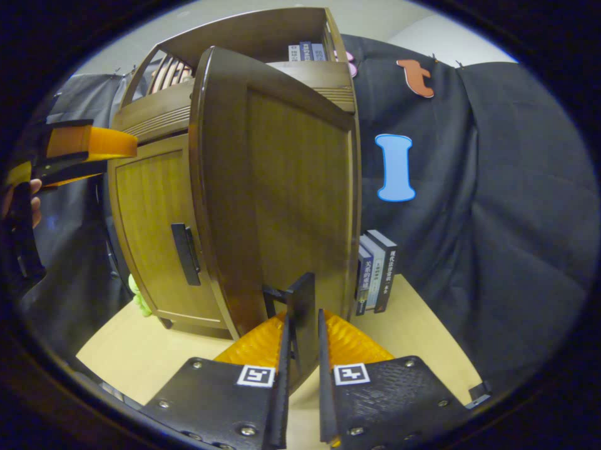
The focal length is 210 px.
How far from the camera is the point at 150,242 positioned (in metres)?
0.34

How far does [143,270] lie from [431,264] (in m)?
1.10

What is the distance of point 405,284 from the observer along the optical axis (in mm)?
728

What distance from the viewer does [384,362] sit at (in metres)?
0.06

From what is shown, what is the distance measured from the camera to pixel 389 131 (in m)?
0.65

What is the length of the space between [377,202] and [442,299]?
78.0 cm

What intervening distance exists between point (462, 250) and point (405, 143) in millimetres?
656

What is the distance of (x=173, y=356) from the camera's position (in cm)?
36.3

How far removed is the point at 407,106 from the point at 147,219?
974mm

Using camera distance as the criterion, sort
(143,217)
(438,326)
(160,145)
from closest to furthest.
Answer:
(160,145) → (143,217) → (438,326)

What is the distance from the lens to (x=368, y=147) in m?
0.67

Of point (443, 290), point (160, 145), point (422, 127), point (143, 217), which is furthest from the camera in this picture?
point (443, 290)

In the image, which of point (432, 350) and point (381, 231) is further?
point (381, 231)

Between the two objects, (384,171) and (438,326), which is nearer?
(438,326)

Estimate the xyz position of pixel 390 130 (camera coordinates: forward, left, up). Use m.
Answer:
(0.647, -0.351, 0.423)

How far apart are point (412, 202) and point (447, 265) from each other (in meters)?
0.45

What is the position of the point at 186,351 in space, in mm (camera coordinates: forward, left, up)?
(396, 329, -409)

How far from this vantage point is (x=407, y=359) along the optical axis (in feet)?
0.19

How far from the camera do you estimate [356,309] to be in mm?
592

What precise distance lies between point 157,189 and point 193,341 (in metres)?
0.50

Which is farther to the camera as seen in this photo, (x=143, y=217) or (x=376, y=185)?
(x=376, y=185)

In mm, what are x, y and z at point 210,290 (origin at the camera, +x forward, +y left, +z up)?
(378, 195, -159)

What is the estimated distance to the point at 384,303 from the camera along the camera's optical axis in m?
0.57
